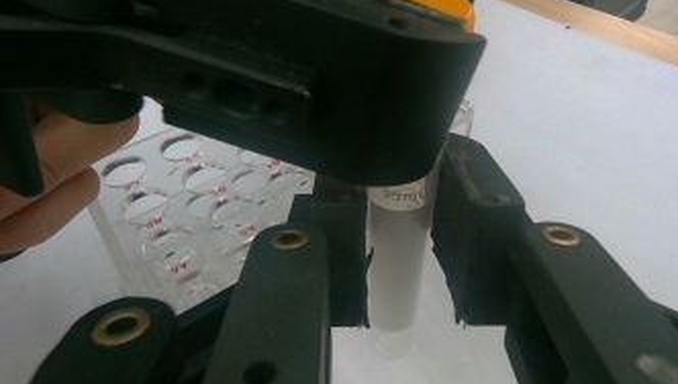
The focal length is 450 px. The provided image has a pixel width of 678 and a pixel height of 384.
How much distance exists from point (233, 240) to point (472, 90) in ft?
0.79

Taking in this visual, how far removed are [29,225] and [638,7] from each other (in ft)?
7.04

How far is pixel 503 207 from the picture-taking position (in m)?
0.07

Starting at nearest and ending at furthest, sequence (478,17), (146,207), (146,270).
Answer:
(146,270) < (146,207) < (478,17)

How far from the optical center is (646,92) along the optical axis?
1.042 ft

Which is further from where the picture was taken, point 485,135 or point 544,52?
point 544,52

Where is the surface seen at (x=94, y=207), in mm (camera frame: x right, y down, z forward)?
(-90, 6, 170)

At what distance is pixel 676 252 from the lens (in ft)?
0.72

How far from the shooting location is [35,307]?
22.3 cm

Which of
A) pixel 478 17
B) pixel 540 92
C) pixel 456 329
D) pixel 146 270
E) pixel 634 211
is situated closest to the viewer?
pixel 146 270

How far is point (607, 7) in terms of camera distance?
1479mm

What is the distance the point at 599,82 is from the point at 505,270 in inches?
12.81

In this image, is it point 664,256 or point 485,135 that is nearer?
point 664,256

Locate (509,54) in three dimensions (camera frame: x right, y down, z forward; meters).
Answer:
(0.147, -0.118, 0.368)

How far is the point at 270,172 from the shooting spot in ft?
0.59

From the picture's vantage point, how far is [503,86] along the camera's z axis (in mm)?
334

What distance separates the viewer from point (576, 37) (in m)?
0.38

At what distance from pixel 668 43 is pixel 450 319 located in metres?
0.39

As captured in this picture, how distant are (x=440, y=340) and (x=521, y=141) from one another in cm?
15.4

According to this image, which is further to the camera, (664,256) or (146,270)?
(664,256)

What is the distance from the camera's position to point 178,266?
0.15 meters

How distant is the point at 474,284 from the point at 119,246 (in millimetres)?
128

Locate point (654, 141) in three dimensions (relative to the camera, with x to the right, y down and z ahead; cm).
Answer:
(20.9, -3.3, 27.9)
